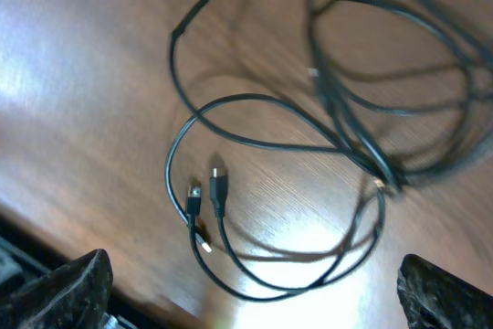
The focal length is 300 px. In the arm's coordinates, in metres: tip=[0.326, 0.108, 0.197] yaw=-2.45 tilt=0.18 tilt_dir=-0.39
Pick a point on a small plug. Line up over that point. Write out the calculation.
Small plug: pixel (218, 179)
Going straight down, the gripper lands at: (276, 142)
Error right in the picture ≈ -0.059 m
Error up in the picture ≈ -0.040 m
Picture right, in the arm's axes = (cos(yaw), sin(yaw)) = (cos(-2.45), sin(-2.45)) = (-0.770, -0.638)
Picture up, in the arm's axes = (-sin(yaw), cos(yaw)) = (0.638, -0.770)
Move = error right · picture right + error up · picture up = -0.059 · (-0.770, -0.638) + (-0.040) · (0.638, -0.770) = (0.020, 0.068) m
Goal = tip + move = (0.326, 0.108) + (0.020, 0.068) = (0.346, 0.176) m
Length of the move = √(0.020² + 0.068²) = 0.071 m
Lined up before moving (within 0.02 m)? 0.071 ≥ 0.02, so no
